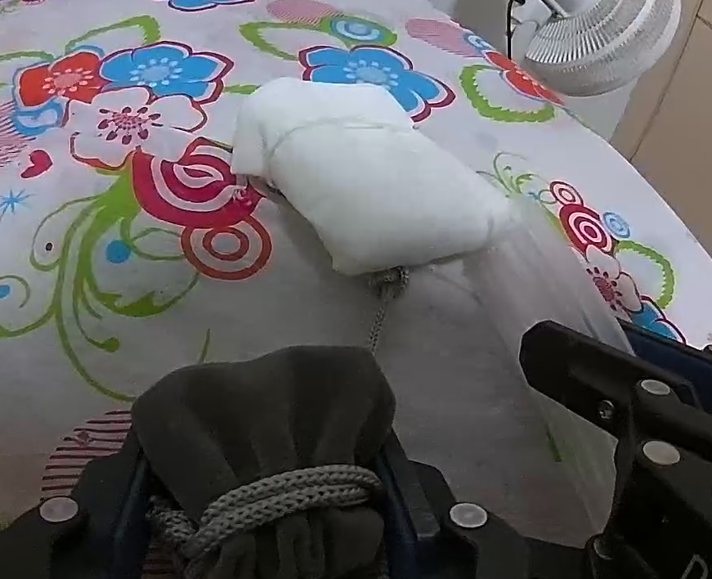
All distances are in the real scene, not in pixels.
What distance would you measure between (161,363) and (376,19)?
0.946ft

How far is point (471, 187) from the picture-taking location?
0.163 m

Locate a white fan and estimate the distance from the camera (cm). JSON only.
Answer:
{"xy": [588, 11], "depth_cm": 56.4}

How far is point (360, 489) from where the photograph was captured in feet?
0.279

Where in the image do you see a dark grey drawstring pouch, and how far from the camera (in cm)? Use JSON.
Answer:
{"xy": [270, 419], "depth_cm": 9.0}

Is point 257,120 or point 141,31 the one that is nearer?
point 257,120

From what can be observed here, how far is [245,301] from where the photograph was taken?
15.1 centimetres

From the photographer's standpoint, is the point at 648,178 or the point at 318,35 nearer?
the point at 318,35

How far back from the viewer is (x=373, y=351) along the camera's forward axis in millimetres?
149

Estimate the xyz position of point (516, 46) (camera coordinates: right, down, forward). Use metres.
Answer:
(0.243, -0.340, 0.636)

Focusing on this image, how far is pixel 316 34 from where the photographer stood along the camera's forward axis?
28.3 cm

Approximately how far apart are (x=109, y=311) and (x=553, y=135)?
237 millimetres

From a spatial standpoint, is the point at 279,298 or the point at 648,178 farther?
the point at 648,178

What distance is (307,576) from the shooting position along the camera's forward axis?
0.075 m

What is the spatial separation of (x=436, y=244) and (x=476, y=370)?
0.131 feet

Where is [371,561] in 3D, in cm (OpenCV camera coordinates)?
(0.5, 4.9, 8.2)

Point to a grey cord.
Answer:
[294,493]

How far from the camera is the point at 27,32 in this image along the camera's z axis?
255 millimetres

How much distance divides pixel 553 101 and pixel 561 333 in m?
0.222

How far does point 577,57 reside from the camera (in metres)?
0.581
